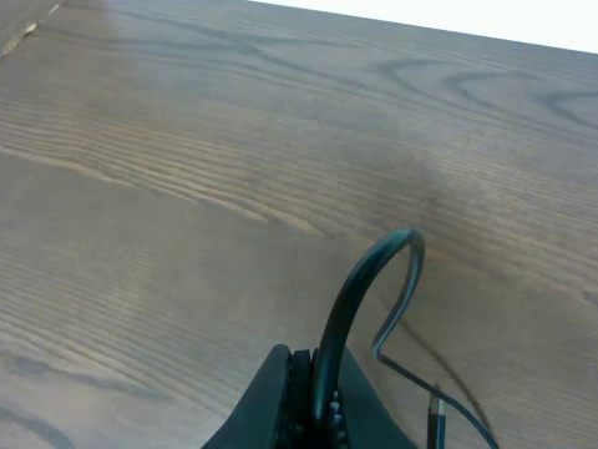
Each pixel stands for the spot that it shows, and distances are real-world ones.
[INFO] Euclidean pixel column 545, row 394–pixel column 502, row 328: 5.8 centimetres
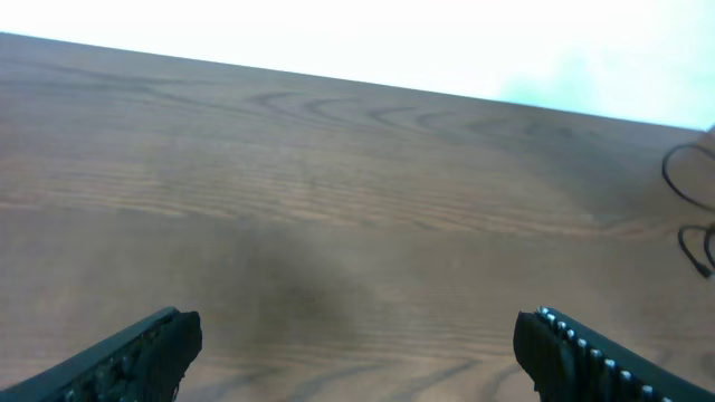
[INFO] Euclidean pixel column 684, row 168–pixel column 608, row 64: 28.6 centimetres
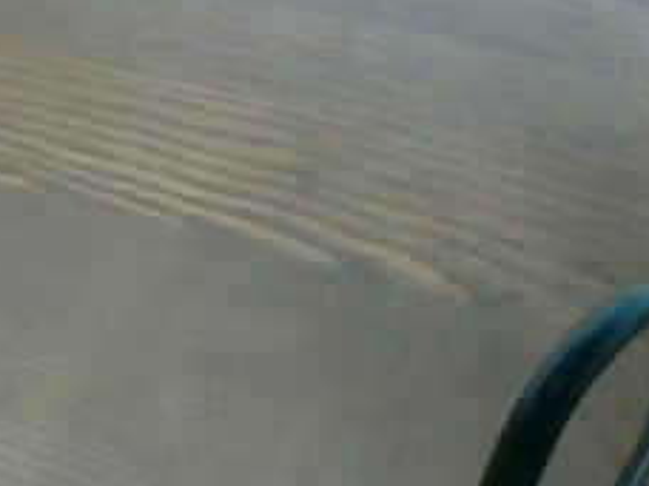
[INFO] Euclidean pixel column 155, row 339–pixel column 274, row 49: 16.9 centimetres
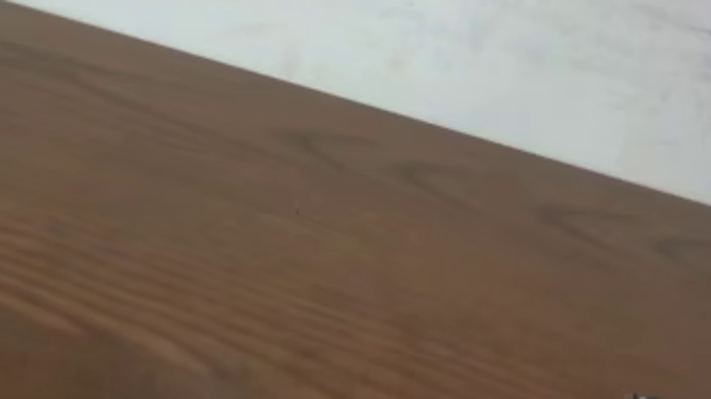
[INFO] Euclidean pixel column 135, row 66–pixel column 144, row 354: 31.3 centimetres
